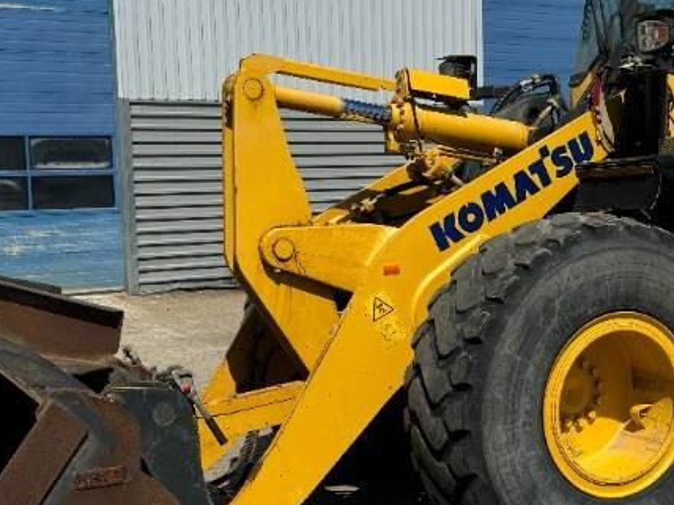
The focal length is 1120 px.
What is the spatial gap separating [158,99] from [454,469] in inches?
374

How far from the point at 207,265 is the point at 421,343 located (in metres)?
9.45

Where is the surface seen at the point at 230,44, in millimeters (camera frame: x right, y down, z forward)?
(-1149, -2300, 12780)

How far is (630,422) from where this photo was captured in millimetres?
4155

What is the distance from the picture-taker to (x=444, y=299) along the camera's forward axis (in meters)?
3.78

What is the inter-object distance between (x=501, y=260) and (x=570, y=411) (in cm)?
75

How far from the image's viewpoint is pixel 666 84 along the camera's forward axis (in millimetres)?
4448

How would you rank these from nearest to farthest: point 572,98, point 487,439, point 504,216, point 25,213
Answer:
1. point 487,439
2. point 504,216
3. point 572,98
4. point 25,213

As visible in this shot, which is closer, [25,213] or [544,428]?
[544,428]

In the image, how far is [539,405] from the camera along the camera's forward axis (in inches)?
146

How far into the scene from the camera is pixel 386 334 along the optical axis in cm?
394

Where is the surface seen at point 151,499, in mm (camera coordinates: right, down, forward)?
(-482, 654, 3044)

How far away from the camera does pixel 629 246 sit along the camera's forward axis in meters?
3.89

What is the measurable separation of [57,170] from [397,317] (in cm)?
897

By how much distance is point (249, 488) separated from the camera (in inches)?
146

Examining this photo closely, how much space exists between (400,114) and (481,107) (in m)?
2.55

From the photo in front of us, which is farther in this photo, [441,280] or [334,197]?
[334,197]

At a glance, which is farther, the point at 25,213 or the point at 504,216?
the point at 25,213

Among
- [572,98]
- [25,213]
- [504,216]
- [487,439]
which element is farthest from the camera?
[25,213]

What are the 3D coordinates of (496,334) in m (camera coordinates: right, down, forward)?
(0.52, 0.27, 3.62)

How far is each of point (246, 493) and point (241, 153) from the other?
1375 millimetres

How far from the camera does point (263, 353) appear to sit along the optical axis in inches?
194

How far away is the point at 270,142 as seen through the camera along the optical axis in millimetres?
4500
